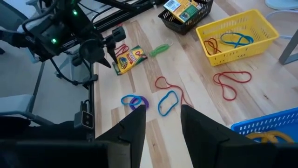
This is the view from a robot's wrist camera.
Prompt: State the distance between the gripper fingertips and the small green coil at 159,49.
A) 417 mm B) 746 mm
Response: A

